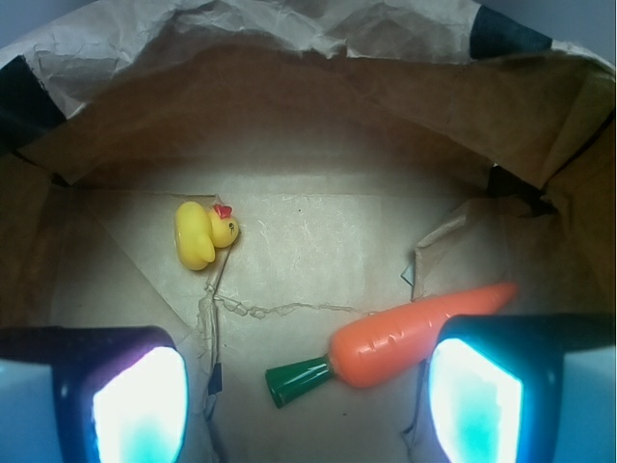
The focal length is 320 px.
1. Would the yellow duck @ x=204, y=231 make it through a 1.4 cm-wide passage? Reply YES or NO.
NO.
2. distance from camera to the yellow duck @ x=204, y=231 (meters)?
0.146 m.
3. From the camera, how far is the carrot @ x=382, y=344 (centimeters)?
13.8 cm.
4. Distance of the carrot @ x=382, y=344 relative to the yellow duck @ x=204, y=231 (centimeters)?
9.4 cm.
